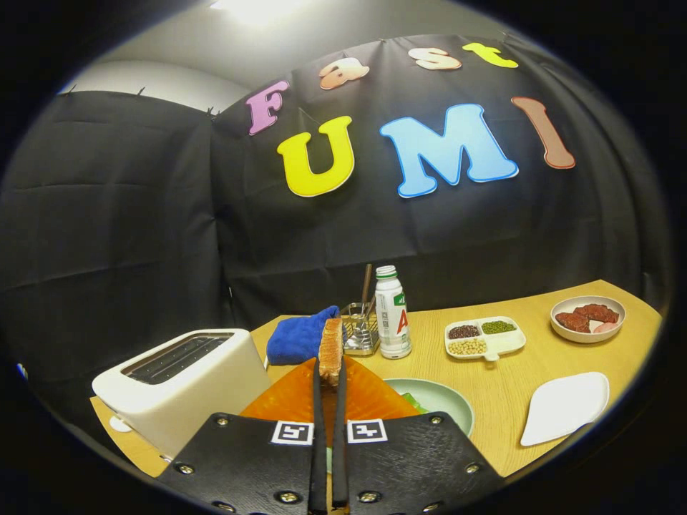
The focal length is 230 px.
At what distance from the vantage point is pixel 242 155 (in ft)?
2.913

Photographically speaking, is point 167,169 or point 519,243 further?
point 167,169

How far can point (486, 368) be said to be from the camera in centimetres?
29.5

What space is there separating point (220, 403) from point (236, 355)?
66 millimetres

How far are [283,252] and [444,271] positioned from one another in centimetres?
55.2

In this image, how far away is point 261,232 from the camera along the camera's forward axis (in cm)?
87.4

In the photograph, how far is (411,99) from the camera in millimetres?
559

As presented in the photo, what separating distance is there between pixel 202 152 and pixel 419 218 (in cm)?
109.5

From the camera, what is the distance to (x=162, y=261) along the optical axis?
0.723 metres

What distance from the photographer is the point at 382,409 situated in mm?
77

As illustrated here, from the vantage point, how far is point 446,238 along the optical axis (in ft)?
1.923

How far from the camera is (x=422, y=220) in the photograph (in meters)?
0.609

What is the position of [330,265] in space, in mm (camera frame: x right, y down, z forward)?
(-40, 30, 757)

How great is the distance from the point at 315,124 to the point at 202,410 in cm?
92.9

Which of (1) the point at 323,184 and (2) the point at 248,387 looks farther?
(1) the point at 323,184

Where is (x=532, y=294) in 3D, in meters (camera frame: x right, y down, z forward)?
(0.537, 0.111, 0.495)

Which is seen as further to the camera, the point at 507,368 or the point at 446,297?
the point at 446,297
